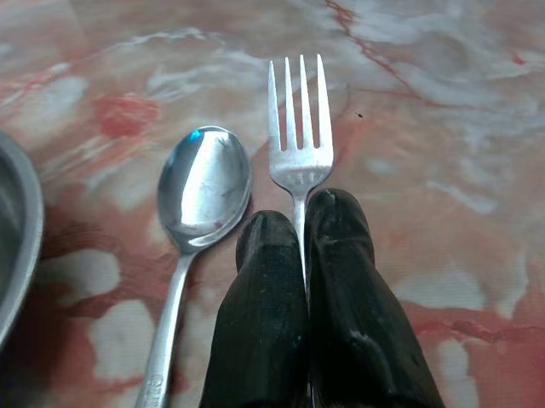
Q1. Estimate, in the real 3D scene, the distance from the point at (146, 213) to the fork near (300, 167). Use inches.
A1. 3 inches

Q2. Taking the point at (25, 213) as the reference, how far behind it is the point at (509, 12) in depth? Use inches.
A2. 7 inches

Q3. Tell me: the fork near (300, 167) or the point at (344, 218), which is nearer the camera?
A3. the point at (344, 218)

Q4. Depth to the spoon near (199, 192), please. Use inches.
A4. 5 inches

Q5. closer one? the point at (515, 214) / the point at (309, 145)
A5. the point at (309, 145)

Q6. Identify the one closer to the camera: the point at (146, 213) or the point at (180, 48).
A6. the point at (146, 213)

